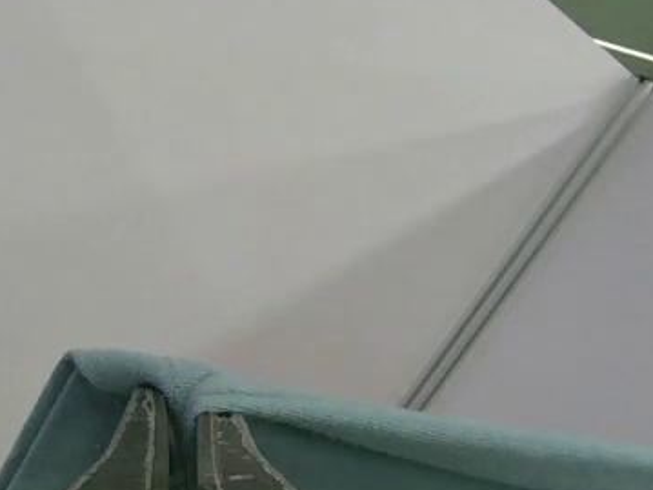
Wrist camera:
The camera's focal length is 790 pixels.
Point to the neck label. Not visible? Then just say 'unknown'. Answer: unknown
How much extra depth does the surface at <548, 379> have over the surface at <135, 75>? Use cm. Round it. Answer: 31 cm behind.
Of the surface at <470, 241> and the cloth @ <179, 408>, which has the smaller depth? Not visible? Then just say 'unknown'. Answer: That's the cloth @ <179, 408>.
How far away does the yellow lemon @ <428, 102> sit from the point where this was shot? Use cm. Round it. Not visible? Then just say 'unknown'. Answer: unknown
